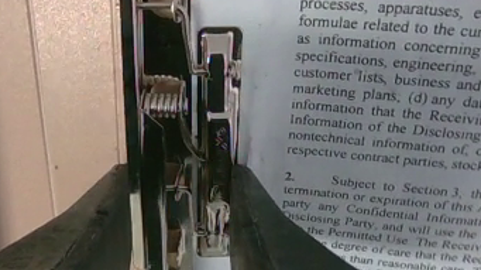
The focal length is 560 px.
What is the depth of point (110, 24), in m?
0.135
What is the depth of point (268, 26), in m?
0.129
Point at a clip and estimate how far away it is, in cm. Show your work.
Location: (182, 82)
Edge pixels: (127, 143), (237, 137)
Size in the image = √((237 − 127)² + (143 − 137)²) = 110 px
Real size ≈ 2.7 cm
Depth = focal length × real size / size in the image = 560 × 2.7 / 110 = 13.7 cm
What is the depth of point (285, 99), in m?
0.137
